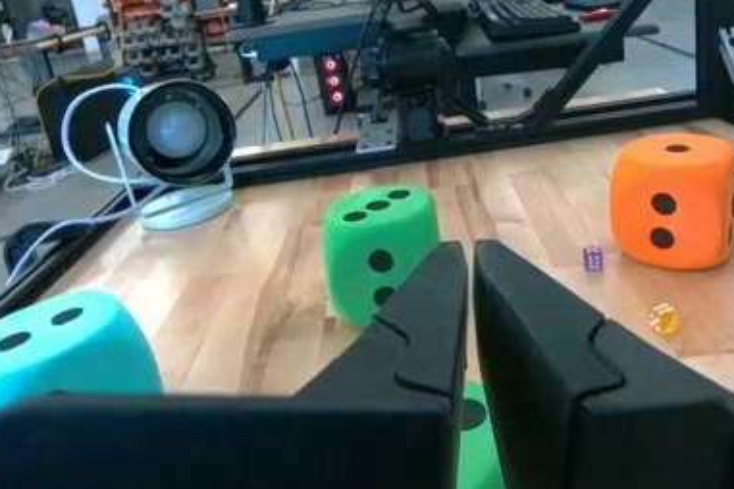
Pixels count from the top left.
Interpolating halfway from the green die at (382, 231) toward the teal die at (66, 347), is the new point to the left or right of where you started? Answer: Left
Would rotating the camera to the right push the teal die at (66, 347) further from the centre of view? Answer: Yes
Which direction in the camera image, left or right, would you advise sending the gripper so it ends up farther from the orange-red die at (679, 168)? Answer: Left
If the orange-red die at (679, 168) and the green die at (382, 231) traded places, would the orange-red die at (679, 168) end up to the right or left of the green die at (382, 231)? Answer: Left
